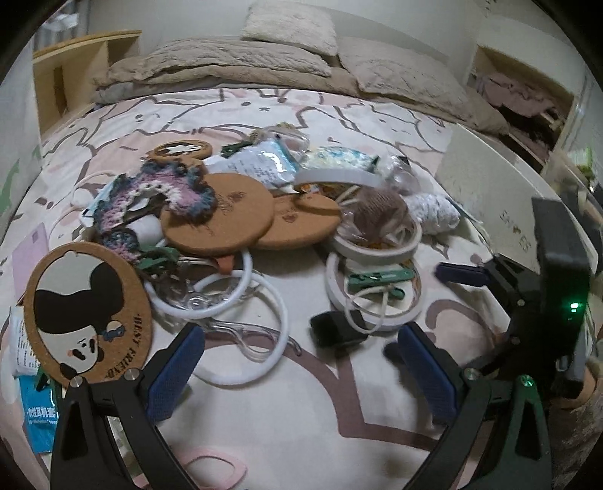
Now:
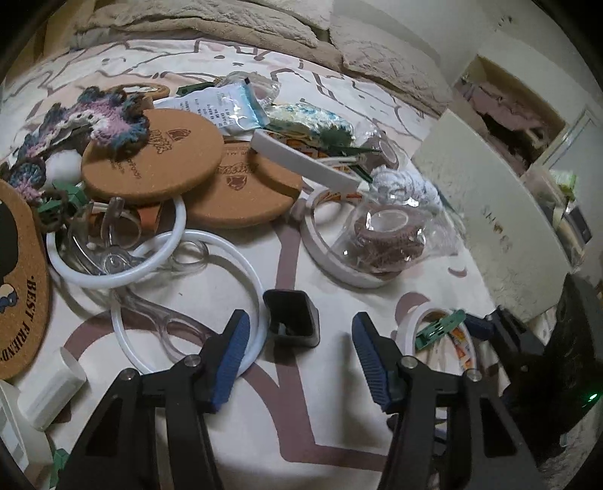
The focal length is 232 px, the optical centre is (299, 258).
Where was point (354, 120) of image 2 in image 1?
[378, 150]
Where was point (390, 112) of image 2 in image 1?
[411, 130]
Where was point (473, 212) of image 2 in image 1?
[494, 218]
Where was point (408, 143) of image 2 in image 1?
[431, 160]
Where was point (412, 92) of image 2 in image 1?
[428, 102]
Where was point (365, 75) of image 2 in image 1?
[382, 94]
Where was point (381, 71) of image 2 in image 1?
[395, 87]
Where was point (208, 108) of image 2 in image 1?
[253, 167]
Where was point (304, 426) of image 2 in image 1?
[355, 408]
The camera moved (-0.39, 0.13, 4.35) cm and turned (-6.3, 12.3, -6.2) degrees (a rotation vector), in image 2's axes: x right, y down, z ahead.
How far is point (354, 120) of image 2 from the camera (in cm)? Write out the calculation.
Match in image 1: (378, 150)
Lens distortion: too large to triangulate
Depth ≈ 32.0 cm
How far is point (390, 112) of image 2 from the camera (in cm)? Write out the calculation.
Match in image 1: (411, 130)
Lens distortion: too large to triangulate
Depth ≈ 47.1 cm
